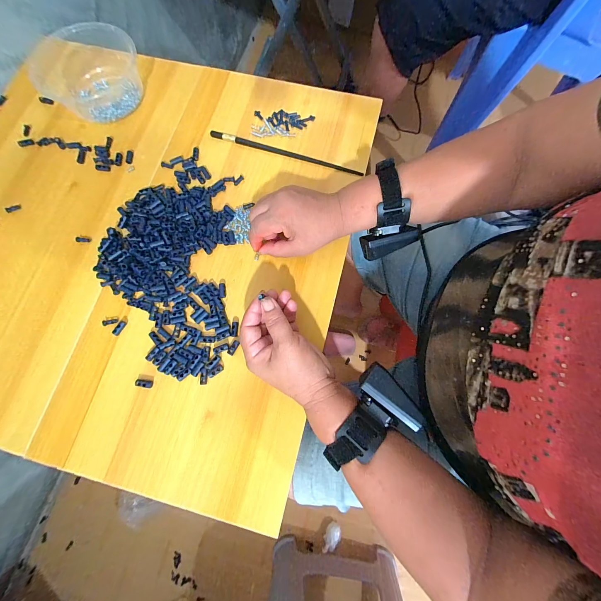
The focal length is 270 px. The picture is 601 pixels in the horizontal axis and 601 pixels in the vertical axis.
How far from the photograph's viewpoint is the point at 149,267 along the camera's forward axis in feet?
1.115

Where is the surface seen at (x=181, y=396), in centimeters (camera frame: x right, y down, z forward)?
(-13.6, 11.0, 31.0)

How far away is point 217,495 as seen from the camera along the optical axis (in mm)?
283

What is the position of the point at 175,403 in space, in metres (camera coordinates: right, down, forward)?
(-0.142, 0.117, 0.308)

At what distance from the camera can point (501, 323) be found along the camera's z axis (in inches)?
8.09

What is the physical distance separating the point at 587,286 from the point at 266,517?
12.83 inches

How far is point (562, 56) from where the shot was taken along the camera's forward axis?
521mm

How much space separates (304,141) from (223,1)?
2.883 feet

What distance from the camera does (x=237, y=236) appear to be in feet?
1.169

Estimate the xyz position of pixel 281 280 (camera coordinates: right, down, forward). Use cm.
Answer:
(-2.4, -2.5, 34.9)

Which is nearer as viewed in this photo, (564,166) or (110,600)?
(564,166)

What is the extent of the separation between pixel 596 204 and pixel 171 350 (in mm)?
388

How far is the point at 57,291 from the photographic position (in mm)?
340

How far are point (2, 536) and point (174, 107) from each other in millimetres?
940

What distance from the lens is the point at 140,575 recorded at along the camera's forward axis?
2.120 ft

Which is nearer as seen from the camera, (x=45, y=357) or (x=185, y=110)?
(x=45, y=357)

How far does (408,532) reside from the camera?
21.1 centimetres

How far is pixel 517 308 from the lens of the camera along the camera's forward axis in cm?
19.8

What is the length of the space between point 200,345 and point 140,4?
0.767 meters

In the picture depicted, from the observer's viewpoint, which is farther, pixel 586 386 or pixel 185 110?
pixel 185 110

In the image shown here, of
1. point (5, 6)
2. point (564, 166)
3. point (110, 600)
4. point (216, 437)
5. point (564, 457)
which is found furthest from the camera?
point (110, 600)

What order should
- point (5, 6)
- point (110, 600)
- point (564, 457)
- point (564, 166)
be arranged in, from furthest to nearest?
point (110, 600) → point (5, 6) → point (564, 166) → point (564, 457)
